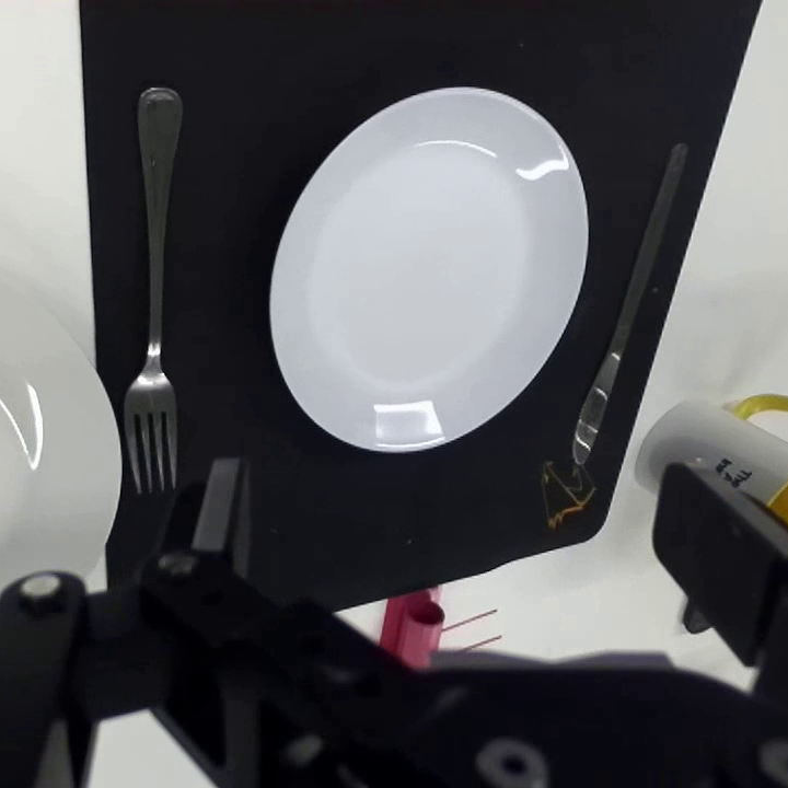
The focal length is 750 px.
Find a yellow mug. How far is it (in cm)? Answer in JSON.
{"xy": [697, 437], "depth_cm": 52.2}
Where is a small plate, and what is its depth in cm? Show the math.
Location: (429, 264)
Endpoints: (327, 432), (530, 107)
Apparent span = sqrt((530 - 327)^2 + (432 - 107)^2) = 383 px
Real span ≈ 18.8 cm
Distance from the camera = focal length * real span / apparent span = 750 * 18.8 / 383 = 36.8 cm
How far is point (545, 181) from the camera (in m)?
0.392
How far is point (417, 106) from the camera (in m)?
0.340
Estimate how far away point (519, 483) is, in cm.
50.5
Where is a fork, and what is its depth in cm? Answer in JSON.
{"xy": [155, 275], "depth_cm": 33.2}
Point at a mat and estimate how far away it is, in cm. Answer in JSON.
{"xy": [220, 219], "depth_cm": 33.9}
